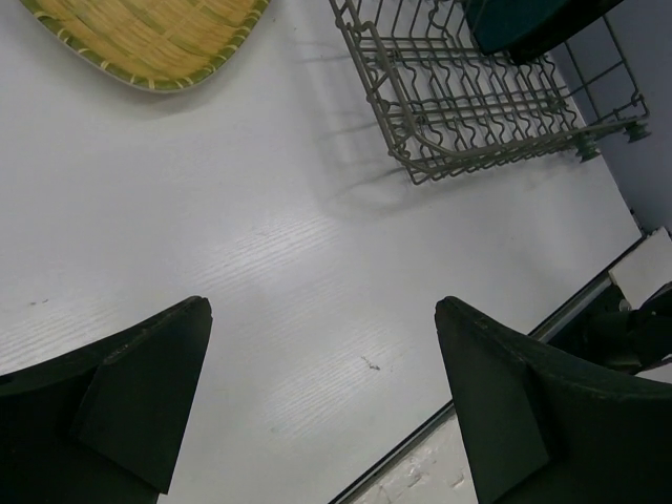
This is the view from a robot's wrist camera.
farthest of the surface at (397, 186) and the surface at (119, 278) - the surface at (397, 186)
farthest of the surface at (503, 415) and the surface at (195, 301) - the surface at (195, 301)
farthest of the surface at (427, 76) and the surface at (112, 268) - the surface at (427, 76)
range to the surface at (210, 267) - 0.33 meters
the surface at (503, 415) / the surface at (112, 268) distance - 0.29 meters
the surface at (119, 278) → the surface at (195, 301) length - 0.20 meters
